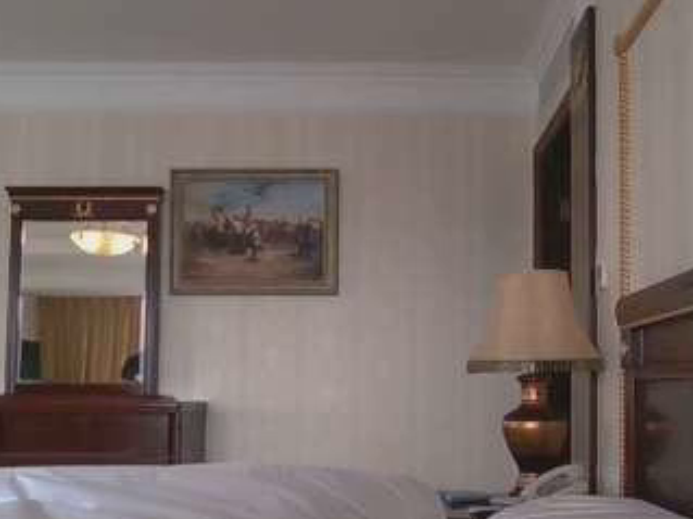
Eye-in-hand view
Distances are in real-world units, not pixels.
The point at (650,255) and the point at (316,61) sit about 235 cm from each other.
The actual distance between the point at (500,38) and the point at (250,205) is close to 138 cm.
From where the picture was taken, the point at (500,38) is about 385 cm away.
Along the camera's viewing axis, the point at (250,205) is 414 cm out.
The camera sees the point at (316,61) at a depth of 417 cm.
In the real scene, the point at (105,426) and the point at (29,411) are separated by 33 cm, point to point.
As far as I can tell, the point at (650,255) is 223 cm from the camera.
